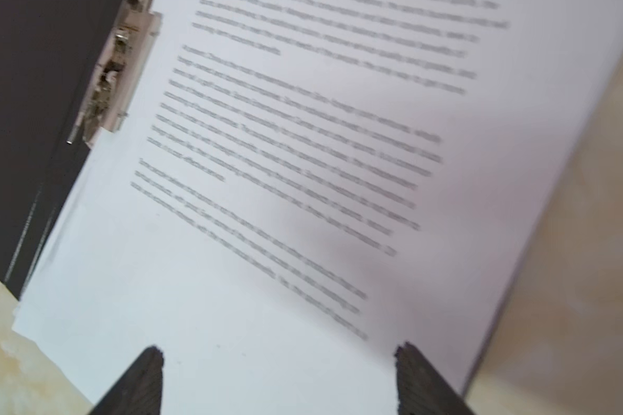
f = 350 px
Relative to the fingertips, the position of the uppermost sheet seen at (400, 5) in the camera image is higher.
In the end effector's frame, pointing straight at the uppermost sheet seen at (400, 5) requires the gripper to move up.
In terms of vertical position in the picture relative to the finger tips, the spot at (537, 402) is further down.
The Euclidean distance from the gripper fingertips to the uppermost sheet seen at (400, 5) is 0.141m.
